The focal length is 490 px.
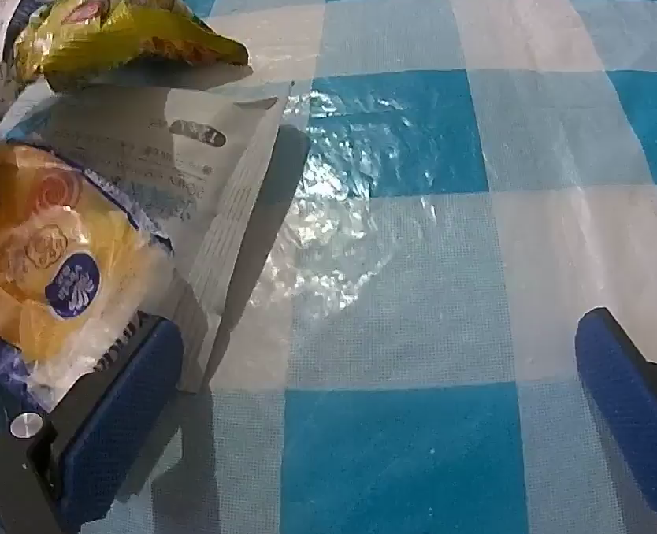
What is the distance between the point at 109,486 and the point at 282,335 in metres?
0.06

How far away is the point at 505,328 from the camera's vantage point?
0.383ft

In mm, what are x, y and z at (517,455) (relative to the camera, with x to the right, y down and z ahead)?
(42, 46, 102)

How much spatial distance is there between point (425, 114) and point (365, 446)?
106 millimetres

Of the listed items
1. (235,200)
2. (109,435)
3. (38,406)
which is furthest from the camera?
(235,200)

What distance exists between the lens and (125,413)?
0.286 feet

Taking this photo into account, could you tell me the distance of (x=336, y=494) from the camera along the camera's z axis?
105 mm

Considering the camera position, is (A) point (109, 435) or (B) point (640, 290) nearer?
(A) point (109, 435)

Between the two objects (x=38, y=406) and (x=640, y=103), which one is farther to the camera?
(x=640, y=103)

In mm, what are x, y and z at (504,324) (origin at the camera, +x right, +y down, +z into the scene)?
(44, 16, 117)

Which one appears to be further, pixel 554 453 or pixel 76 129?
pixel 76 129

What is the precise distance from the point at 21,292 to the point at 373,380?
0.09 metres

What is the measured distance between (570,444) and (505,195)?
0.240 ft

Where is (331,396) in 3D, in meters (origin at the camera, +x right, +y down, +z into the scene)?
(0.000, 0.032, 0.116)

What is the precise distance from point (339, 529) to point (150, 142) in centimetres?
12.0

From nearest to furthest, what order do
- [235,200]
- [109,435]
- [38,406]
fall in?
1. [109,435]
2. [38,406]
3. [235,200]

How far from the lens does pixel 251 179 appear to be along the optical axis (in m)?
0.14

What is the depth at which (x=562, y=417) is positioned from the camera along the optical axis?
0.10m

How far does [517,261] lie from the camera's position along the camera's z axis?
4.89 inches

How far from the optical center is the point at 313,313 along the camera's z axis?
12.7 centimetres

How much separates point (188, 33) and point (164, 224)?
7.5cm

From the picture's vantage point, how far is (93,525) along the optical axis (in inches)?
4.19

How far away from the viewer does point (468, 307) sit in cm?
12.1
